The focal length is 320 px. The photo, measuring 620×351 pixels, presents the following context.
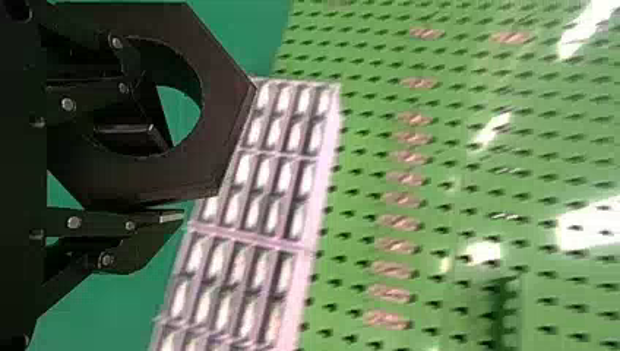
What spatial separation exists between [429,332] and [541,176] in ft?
1.314

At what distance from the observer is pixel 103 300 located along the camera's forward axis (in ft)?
1.421

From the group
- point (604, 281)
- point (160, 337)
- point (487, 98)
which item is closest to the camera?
point (160, 337)

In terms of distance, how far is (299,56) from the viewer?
0.859 meters

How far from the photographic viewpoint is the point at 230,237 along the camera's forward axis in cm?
57.1

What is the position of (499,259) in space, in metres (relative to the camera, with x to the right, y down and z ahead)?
(0.373, 0.162, 0.623)

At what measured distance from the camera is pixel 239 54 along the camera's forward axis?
677 mm

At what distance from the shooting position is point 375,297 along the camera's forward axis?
2.098 ft

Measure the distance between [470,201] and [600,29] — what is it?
526 mm

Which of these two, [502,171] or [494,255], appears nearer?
[494,255]

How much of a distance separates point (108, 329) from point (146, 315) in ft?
0.241

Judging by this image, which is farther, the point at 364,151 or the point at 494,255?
the point at 364,151

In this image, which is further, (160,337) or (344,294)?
(344,294)

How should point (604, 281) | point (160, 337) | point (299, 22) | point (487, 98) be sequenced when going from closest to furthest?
point (160, 337)
point (604, 281)
point (487, 98)
point (299, 22)

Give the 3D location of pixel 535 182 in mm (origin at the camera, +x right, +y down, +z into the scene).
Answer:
(470, 8, 655)

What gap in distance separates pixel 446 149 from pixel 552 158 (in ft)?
0.705

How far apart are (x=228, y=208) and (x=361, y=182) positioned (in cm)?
30.2

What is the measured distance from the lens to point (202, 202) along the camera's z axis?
1.974 feet

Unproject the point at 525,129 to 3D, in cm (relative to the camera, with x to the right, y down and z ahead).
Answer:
(47.4, -10.9, 69.3)

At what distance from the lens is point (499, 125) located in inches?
27.78

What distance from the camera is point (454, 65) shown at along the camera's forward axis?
30.32 inches

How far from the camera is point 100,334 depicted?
43.7cm

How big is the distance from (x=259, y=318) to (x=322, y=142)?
326 mm
